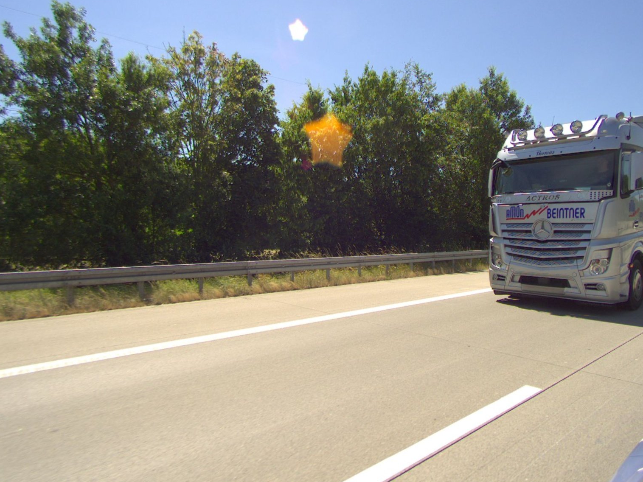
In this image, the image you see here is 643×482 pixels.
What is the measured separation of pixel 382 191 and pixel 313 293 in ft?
35.5

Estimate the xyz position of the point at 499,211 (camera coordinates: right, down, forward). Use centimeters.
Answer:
(389, -62, 926)

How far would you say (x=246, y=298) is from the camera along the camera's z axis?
30.3 ft

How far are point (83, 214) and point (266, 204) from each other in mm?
7512

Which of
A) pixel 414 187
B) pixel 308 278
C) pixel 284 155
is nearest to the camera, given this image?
pixel 308 278

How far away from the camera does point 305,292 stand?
396 inches

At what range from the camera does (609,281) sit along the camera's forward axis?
772cm

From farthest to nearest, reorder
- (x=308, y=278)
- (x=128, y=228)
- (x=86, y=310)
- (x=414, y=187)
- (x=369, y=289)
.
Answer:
(x=414, y=187) > (x=128, y=228) > (x=308, y=278) > (x=369, y=289) > (x=86, y=310)

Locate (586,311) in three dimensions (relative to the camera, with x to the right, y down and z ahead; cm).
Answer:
(489, 124, 785)

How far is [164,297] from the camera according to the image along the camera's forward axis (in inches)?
351

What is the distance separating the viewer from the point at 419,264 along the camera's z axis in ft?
51.7

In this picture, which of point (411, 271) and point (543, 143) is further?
point (411, 271)

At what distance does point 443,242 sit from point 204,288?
1840 cm

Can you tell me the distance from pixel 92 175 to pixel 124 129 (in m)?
1.70

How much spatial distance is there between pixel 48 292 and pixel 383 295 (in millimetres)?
7049

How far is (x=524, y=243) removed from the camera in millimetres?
8890

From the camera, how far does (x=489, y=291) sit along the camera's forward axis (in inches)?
412

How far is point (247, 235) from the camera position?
16403 mm

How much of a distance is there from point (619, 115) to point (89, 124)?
13.3 meters

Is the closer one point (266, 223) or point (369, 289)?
point (369, 289)

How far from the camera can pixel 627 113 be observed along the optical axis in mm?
7881

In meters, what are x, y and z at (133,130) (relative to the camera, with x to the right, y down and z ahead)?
(-6.05, -3.43, 13.38)
